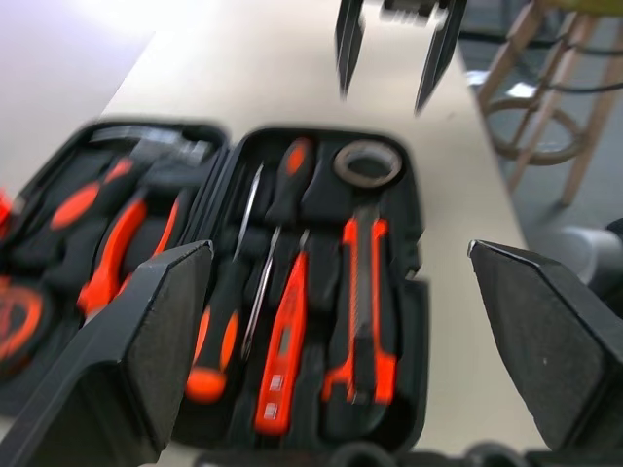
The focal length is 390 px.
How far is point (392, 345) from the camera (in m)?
0.20
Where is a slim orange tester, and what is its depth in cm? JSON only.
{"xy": [283, 341], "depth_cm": 20.7}
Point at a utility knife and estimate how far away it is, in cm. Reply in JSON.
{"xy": [362, 311], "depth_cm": 21.6}
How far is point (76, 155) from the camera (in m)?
0.31
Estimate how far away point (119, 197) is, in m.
0.28
